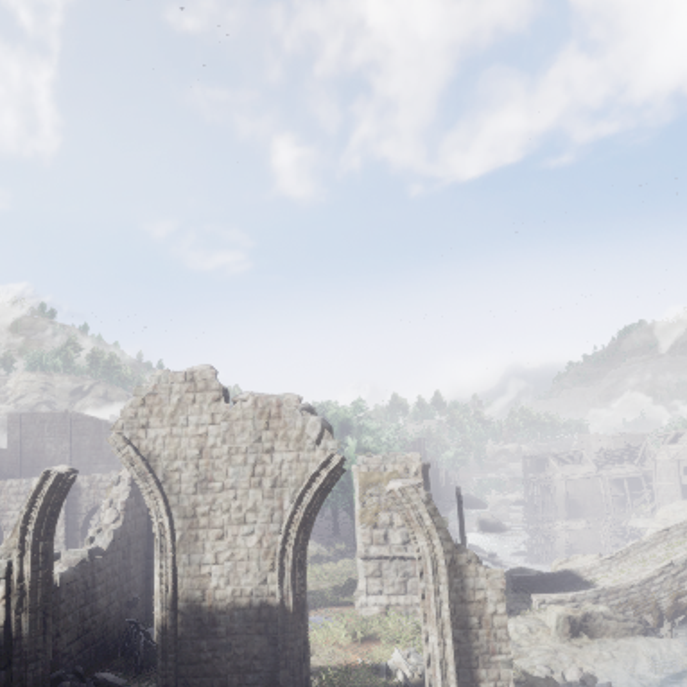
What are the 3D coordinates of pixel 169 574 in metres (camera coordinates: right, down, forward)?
(-3.87, 5.16, 12.34)

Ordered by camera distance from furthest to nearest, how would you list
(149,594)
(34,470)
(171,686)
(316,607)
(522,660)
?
(34,470) → (316,607) → (149,594) → (522,660) → (171,686)

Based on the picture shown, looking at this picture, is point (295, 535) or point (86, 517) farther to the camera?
point (86, 517)

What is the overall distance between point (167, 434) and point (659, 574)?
20768 mm

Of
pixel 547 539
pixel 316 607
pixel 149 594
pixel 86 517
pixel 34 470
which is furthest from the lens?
pixel 547 539

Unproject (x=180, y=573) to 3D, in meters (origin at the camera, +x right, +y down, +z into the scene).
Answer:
(-3.68, 5.19, 12.51)

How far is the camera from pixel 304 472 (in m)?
12.8

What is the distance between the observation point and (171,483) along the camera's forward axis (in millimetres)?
12878

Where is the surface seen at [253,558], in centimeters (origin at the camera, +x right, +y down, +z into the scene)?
(-203, 483, 1252)

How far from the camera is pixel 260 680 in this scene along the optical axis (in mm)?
12067

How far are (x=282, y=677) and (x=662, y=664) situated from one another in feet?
48.7

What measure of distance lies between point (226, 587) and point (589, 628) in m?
15.7

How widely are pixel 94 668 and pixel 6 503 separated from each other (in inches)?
876

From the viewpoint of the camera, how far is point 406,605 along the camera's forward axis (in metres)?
21.8

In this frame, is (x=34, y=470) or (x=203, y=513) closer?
(x=203, y=513)

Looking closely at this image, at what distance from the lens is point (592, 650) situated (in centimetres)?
2013

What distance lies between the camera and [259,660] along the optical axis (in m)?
12.1

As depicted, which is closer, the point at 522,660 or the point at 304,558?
the point at 304,558

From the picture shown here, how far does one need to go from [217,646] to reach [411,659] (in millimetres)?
6734

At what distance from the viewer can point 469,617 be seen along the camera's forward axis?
40.0 ft

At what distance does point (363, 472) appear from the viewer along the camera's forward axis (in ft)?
75.6

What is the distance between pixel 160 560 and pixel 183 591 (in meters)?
0.85

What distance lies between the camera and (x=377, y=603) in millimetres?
21935
